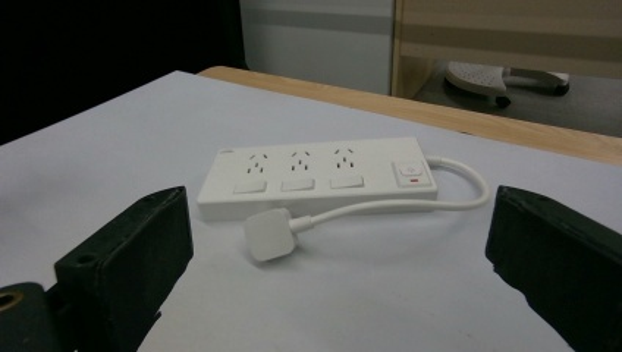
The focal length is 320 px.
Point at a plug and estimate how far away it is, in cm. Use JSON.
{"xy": [270, 238], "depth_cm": 24.6}
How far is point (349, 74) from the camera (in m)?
1.581
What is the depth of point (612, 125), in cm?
138.4
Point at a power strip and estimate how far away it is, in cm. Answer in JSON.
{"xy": [316, 178], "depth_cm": 29.5}
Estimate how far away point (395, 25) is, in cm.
135.4
